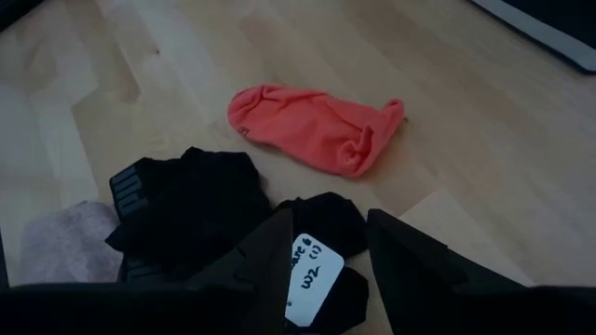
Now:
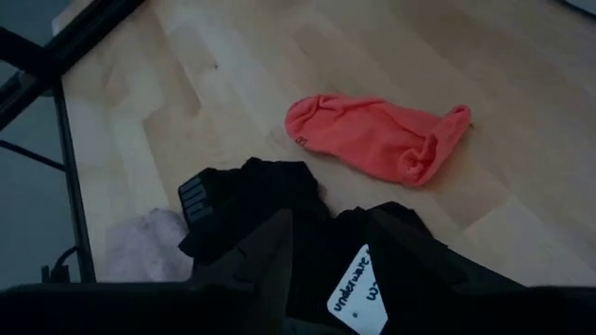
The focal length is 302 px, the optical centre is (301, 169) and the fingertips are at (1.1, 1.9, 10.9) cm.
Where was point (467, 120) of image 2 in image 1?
[401, 113]
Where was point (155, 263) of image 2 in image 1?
[79, 260]
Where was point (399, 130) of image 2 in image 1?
[339, 122]
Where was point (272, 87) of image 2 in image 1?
[216, 76]
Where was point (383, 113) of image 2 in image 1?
[325, 105]
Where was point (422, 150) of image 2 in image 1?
[359, 142]
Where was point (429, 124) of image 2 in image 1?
[366, 116]
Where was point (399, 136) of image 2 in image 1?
[339, 128]
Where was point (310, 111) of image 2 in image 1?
[254, 101]
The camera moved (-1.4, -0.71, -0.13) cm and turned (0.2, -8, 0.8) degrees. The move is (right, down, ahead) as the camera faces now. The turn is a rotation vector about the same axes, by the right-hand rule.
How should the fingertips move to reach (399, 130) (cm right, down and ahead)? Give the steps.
Match in image 1: (339, 122)
Lens distortion: small
With the camera's turn undone = (339, 122) rotated by (-0.2, 8, -0.8) degrees = (382, 121)
Disparity in x = 382 − 399 = -17 px
Pixels from centre = 382 − 301 = 81 px
Depth = (focal length × move right − pixels from centre × move ahead) / disparity = (302 × (-1.4) − 81 × (-0.13)) / (-17) = (-422.8 − (-10.53)) / (-17) = -412.27 / (-17) = 24.3 cm
Right of the camera = (x − centre x) × depth / focal length = (399 − 301) × 24.3 / 302 = 7.9 cm
Down from the camera = (y − centre y) × depth / focal length = (130 − 169) × 24.3 / 302 = -3.1 cm
Offset = (right, down, depth) − fingertips = (7.9, -3.1, 24.3) − (1.1, 1.9, 10.9) = (6.8, -5.0, 13.4) cm
Between the fingers? no
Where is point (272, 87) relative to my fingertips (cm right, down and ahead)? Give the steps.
Match in image 1: (216, 76)
Lens distortion: small
With the camera's turn undone = (216, 76) rotated by (-0.2, 8, -0.8) degrees = (259, 81)
Disparity in x = 259 − 272 = -13 px
Pixels from centre = 259 − 301 = -42 px
Depth = (focal length × move right − pixels from centre × move ahead) / disparity = (302 × (-1.4) − (-42) × (-0.13)) / (-13) = (-422.8 − 5.46) / (-13) = -428.26 / (-13) = 32.9 cm
Right of the camera = (x − centre x) × depth / focal length = (272 − 301) × 32.9 / 302 = -3.2 cm
Down from the camera = (y − centre y) × depth / focal length = (87 − 169) × 32.9 / 302 = -8.9 cm
Offset = (right, down, depth) − fingertips = (-3.2, -8.9, 32.9) − (1.1, 1.9, 10.9) = (-4.3, -10.8, 22.0) cm
Between the fingers? no
